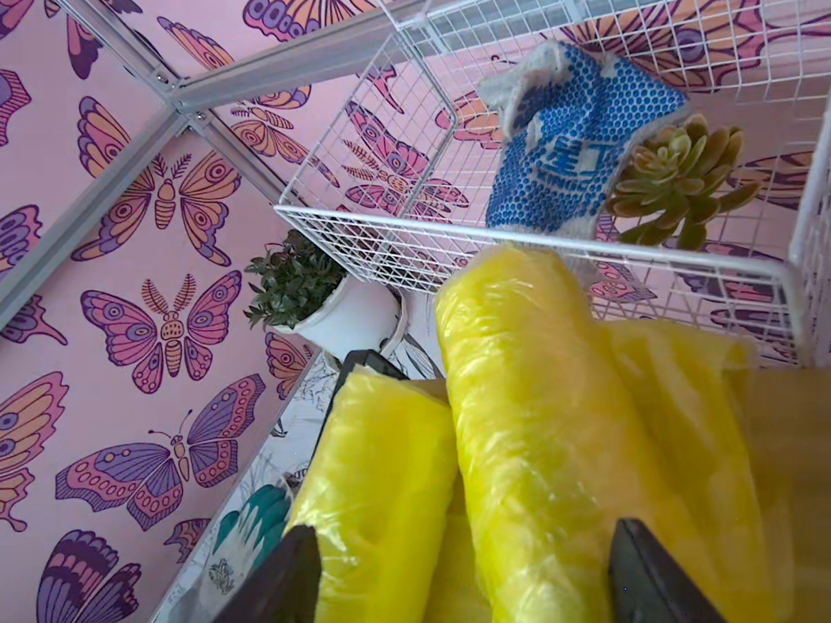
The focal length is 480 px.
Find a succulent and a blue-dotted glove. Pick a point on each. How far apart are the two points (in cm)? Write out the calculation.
Succulent: pixel (680, 186), depth ≈ 20.9 cm
Blue-dotted glove: pixel (574, 155), depth ≈ 26.5 cm
Difference across the image ≈ 4.2 cm
Depth difference = 26.5 - 20.9 = 5.6 cm
Total distance = √(difference across the image² + depth difference²) = √(4.2² + 5.6²) = 7.0 cm
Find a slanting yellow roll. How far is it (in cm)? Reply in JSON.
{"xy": [540, 452], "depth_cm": 11.1}
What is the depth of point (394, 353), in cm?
74.8
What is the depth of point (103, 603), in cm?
71.9
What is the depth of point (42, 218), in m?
0.612
